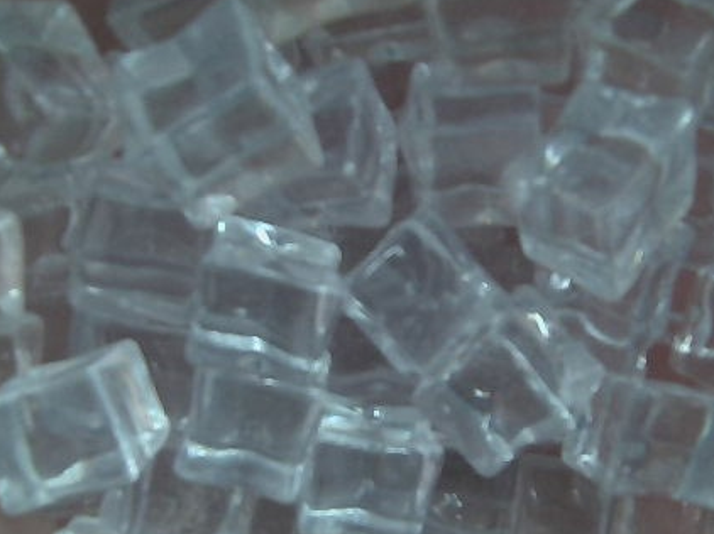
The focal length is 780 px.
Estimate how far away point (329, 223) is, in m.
0.14
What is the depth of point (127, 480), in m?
0.14
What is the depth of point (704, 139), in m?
0.14
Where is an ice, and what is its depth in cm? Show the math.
Pixel: (75, 426)
Edge pixels: (45, 365), (95, 493)
Size in the image = sqrt((95 - 45)^2 + (493 - 365)^2) = 137 px
Physical size: about 2.4 cm
Distance = focal length * physical size / size in the image = 780 * 2.4 / 137 = 13.7 cm
